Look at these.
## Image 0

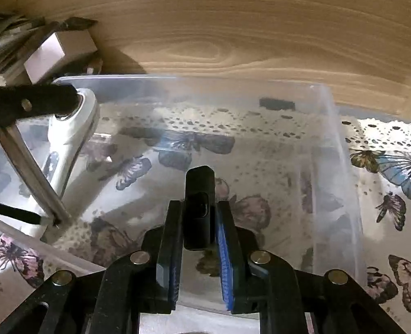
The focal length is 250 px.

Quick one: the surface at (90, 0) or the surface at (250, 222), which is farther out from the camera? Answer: The surface at (90, 0)
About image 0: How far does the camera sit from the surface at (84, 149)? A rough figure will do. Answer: 246 millimetres
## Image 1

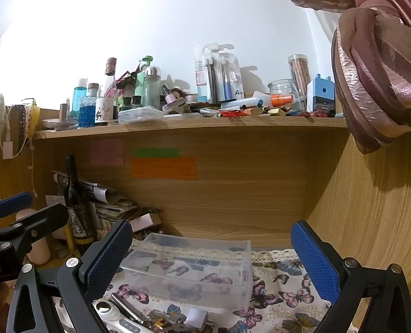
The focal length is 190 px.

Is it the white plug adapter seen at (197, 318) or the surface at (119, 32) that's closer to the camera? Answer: The white plug adapter seen at (197, 318)
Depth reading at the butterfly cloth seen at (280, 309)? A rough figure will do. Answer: 259 millimetres
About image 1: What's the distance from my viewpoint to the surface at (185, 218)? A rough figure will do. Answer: 552 millimetres
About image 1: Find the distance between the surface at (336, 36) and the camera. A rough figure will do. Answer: 112 millimetres
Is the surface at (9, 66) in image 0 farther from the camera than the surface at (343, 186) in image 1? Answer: No
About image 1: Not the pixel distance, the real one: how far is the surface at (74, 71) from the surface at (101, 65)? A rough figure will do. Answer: 161 millimetres
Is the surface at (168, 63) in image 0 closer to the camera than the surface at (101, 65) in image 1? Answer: Yes
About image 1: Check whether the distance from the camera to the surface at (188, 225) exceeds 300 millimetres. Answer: Yes
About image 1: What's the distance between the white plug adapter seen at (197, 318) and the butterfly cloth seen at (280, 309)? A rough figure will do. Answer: 160 millimetres
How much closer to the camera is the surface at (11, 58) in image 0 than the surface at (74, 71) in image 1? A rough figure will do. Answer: 357 millimetres
